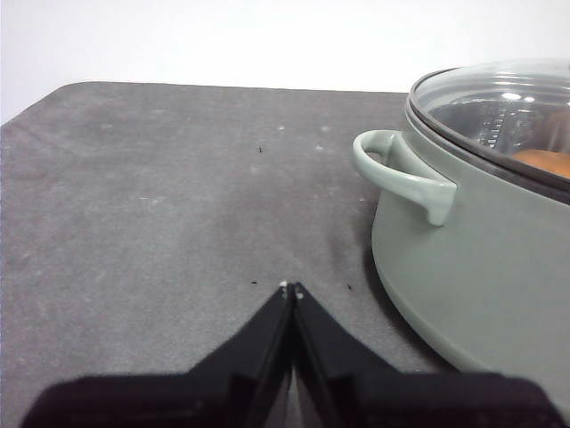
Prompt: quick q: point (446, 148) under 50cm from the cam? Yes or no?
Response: Yes.

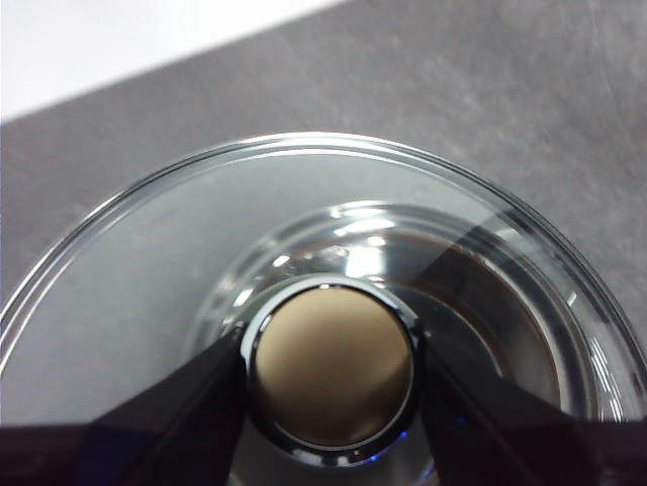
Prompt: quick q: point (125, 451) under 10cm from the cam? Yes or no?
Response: Yes.

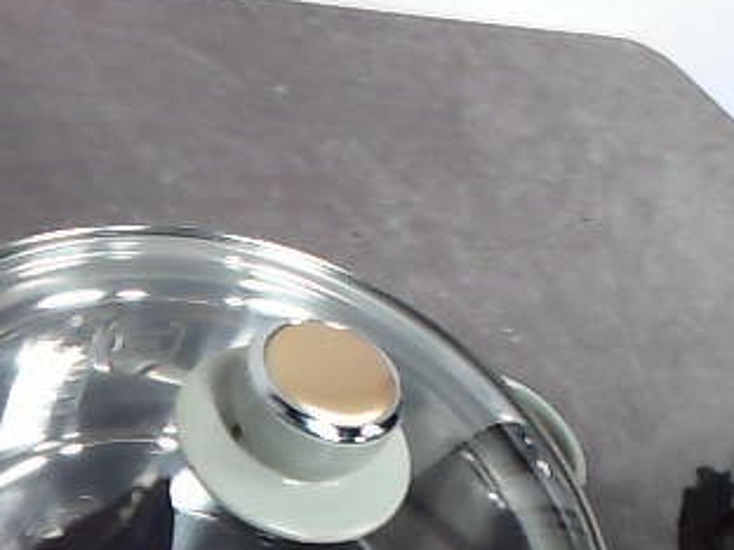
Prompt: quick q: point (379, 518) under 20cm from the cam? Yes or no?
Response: No.

